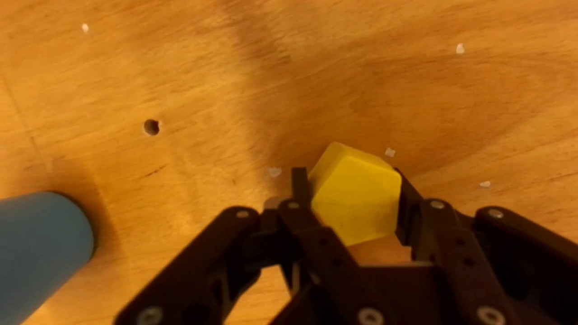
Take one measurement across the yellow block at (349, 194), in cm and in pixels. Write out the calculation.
Actual size ≈ 3.7 cm
Opposite edges: (312, 190), (398, 200)
Size in pixels = √((398 − 312)² + (200 − 190)²) = 87 px
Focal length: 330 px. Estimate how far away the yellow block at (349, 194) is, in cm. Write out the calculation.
Distance from the camera = focal length × actual size / size in pixels = 330 × 3.7 / 87 = 14.0 cm
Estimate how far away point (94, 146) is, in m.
0.193
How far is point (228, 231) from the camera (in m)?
0.107
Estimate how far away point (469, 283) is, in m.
0.077
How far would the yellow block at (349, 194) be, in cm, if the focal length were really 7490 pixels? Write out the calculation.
Distance from the camera = focal length × actual size / size in pixels = 7490 × 3.7 / 87 = 318.5 cm
